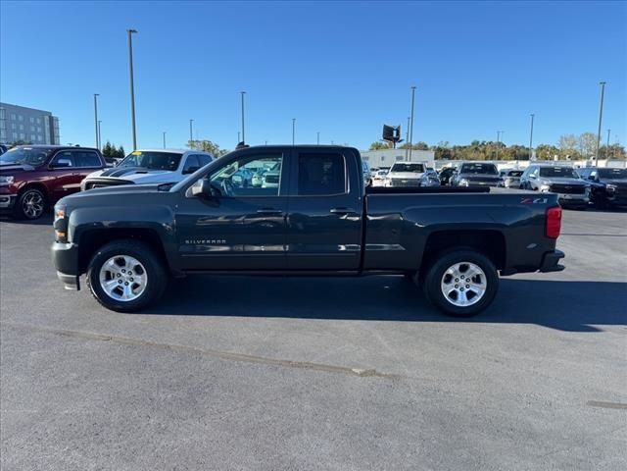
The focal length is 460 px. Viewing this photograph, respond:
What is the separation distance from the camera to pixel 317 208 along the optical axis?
5070 millimetres

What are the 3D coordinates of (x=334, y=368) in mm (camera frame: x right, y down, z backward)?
(179, 1129, -3902)

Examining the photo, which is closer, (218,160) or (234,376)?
(234,376)

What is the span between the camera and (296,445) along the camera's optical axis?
9.27 feet

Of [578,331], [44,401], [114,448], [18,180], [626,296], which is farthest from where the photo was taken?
[18,180]

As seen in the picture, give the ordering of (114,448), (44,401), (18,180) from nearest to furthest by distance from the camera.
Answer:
(114,448) → (44,401) → (18,180)

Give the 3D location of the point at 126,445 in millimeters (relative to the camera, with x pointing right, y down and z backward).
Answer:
(-1147, 1292, -2820)

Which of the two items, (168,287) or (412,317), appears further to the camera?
(168,287)

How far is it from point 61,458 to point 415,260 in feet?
12.4

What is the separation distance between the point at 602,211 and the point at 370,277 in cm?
1562

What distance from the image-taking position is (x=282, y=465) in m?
2.65

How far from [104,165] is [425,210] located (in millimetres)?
12410

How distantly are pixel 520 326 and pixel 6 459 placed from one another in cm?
466

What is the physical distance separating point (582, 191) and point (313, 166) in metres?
16.4

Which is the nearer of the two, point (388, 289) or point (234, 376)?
point (234, 376)

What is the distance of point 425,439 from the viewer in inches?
115

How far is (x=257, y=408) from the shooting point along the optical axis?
326cm

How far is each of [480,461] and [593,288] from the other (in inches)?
192

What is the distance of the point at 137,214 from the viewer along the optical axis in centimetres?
509

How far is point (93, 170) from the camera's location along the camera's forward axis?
1395cm

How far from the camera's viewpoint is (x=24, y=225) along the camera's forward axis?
11602mm

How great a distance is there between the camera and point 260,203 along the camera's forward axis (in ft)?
16.6

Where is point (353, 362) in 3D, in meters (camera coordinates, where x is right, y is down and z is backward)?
(0.35, 1.11, -4.02)
